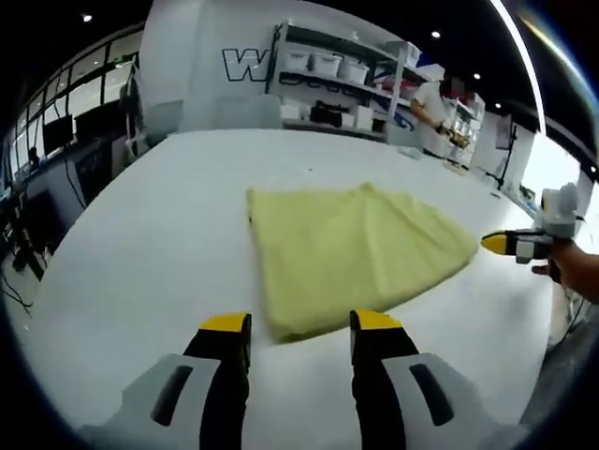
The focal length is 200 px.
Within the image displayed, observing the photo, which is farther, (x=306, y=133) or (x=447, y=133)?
(x=447, y=133)

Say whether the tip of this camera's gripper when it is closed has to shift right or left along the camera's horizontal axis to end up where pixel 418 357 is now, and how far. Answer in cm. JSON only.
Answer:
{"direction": "right", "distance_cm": 4.8}

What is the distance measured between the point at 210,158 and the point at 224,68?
223.7 centimetres

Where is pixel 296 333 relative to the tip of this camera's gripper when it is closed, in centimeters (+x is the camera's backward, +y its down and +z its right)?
(-0.5, 2.8, -0.3)

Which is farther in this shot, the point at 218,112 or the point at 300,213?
the point at 218,112

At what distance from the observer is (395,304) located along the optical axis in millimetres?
162

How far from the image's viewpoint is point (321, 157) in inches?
21.20

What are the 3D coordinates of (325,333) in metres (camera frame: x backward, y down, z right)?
(-0.136, 0.083, 0.016)

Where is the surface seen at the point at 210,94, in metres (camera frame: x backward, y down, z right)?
(-1.819, -1.564, -1.129)

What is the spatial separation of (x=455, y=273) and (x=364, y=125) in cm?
241.8

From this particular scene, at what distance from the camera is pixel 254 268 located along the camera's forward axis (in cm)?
18.3

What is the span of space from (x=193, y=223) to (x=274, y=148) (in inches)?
15.93

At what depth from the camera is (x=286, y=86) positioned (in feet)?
6.863

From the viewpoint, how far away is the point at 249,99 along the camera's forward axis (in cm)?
104.3

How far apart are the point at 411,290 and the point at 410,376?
0.466 ft

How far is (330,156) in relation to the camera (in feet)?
1.863

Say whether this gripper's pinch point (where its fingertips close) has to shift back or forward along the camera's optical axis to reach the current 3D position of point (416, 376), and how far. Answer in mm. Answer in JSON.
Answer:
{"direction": "back", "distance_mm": 78}

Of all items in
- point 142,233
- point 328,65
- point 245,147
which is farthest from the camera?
point 328,65

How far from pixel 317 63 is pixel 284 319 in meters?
2.213

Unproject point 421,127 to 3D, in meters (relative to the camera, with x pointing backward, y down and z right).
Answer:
(-1.247, -0.777, 0.940)

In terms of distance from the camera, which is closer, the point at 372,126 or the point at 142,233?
the point at 142,233

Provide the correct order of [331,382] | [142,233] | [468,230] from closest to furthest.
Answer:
1. [331,382]
2. [142,233]
3. [468,230]

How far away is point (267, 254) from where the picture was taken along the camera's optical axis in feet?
0.610

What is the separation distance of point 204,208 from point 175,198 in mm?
68

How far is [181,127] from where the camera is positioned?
1579 mm

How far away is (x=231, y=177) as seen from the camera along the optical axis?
35.0 centimetres

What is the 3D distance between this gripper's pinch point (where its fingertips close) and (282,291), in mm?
32
